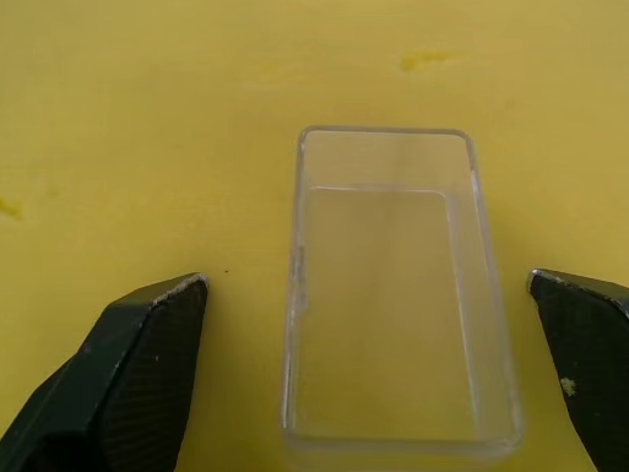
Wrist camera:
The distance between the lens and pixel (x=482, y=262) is 102 mm.
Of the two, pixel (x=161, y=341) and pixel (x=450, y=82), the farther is pixel (x=450, y=82).
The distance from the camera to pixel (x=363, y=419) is 83 mm.
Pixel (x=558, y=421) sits 82 mm from the camera.
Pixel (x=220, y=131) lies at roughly 123 mm from the camera.
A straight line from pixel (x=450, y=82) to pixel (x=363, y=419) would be 96 mm long.
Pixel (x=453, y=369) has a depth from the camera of 89 mm.
